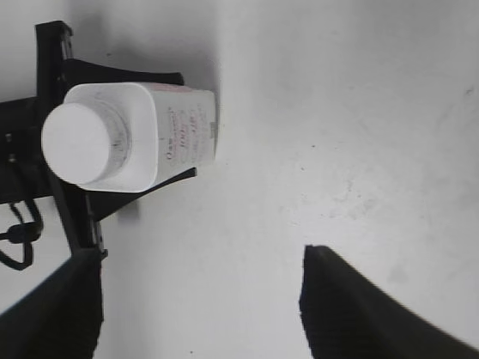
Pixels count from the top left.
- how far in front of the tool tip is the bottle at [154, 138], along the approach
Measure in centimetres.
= 10.2
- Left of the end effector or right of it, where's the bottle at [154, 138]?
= left
